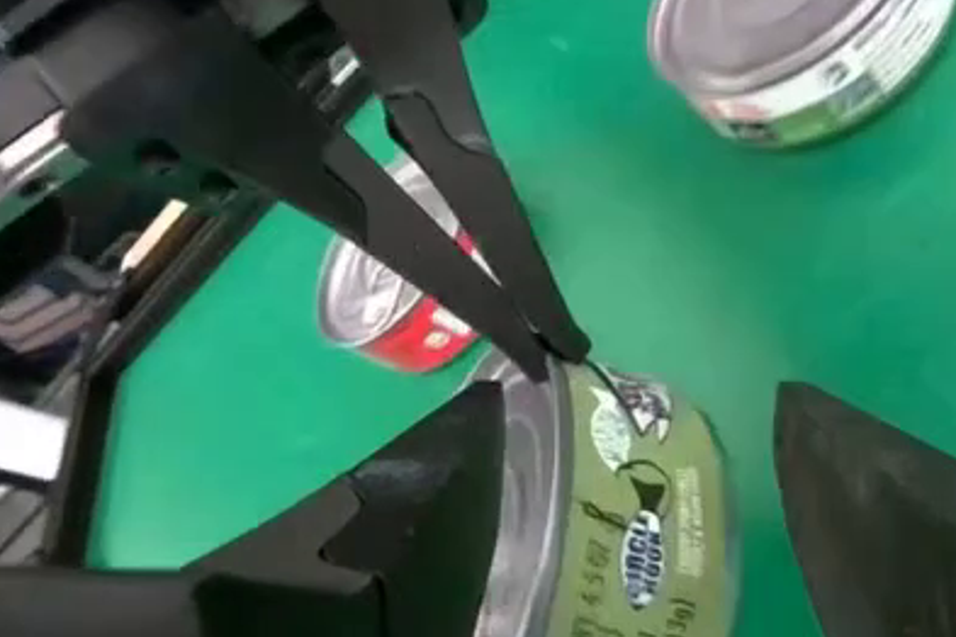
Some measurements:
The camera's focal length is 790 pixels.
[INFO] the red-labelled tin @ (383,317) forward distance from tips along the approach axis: 16.0 cm
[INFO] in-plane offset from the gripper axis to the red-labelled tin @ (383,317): 7.9 cm to the left and 5.5 cm down
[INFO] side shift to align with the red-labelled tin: 7.9 cm to the left
